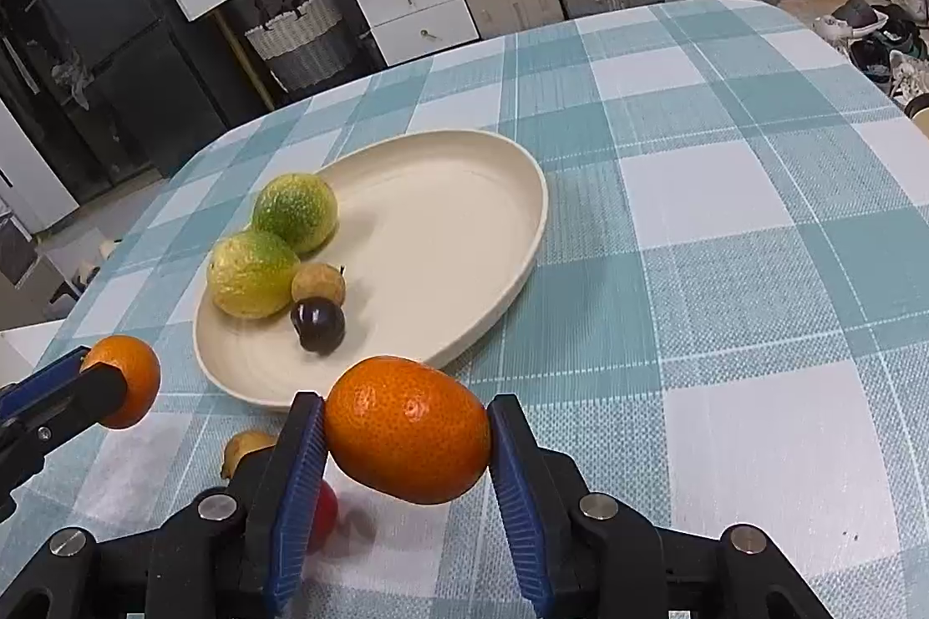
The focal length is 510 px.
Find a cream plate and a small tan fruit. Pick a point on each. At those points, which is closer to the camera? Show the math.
Cream plate: at (444, 215), depth ~ 28.6 cm
Small tan fruit: at (313, 278), depth ~ 25.9 cm
Compare the depths: 25.9 < 28.6
Closer to the camera: small tan fruit
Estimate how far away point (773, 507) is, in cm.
11.8
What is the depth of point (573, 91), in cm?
34.6
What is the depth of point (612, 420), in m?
0.168
